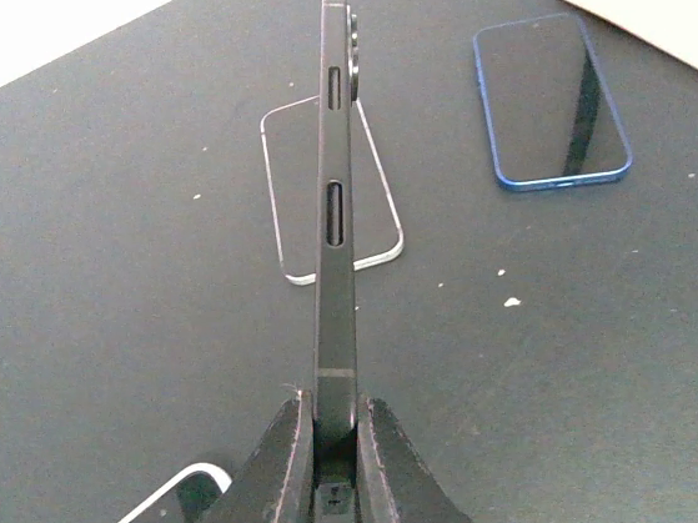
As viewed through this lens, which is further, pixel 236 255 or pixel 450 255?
pixel 236 255

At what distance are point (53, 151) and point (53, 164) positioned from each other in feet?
0.057

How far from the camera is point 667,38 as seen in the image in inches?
12.50

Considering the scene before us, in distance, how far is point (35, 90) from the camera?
1.543 ft

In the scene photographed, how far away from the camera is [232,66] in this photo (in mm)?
413

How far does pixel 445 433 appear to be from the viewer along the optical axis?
0.221 m

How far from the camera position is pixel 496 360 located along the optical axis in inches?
9.21

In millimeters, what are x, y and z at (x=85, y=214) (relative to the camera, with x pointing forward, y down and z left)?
(353, -35, 194)

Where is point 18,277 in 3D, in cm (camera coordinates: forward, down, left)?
(33.2, 1.1, 23.1)

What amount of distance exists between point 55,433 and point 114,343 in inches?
2.19

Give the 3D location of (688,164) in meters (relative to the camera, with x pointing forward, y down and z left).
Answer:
(0.269, -0.053, -0.184)

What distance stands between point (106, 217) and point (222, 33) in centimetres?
21.5

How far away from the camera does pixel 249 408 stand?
0.247m

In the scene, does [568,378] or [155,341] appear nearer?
[568,378]

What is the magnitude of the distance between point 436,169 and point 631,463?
18.3 cm

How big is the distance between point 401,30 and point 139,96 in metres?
0.231

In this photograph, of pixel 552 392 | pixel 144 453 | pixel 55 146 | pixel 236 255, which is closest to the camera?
pixel 552 392

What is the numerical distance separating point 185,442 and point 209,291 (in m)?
0.087

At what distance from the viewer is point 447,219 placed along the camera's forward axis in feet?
0.928

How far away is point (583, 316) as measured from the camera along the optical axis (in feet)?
0.775

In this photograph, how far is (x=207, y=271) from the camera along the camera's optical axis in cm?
30.0

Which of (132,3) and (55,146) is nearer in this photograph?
(55,146)

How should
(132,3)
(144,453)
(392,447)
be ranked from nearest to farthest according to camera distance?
(392,447), (144,453), (132,3)
